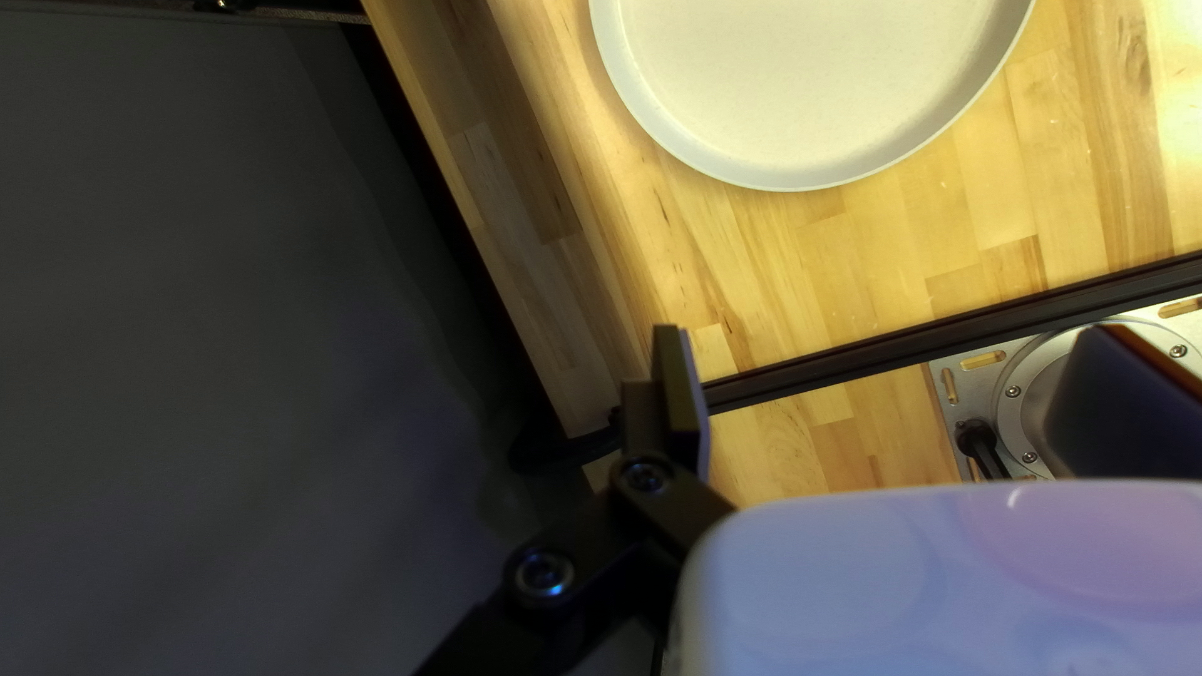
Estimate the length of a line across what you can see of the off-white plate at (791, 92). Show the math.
Actual size: about 21.4 cm
Edges: (620, 95), (978, 95)
Apparent size = 978 - 620 = 358 px
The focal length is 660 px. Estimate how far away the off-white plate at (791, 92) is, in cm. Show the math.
Depth = focal length * actual size / apparent size = 660 * 21.4 / 358 = 39.5 cm
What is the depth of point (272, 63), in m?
0.519
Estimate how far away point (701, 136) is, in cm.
43.9
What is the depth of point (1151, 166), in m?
0.396
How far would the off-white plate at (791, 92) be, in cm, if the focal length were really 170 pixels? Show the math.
Depth = focal length * actual size / apparent size = 170 * 21.4 / 358 = 10.2 cm
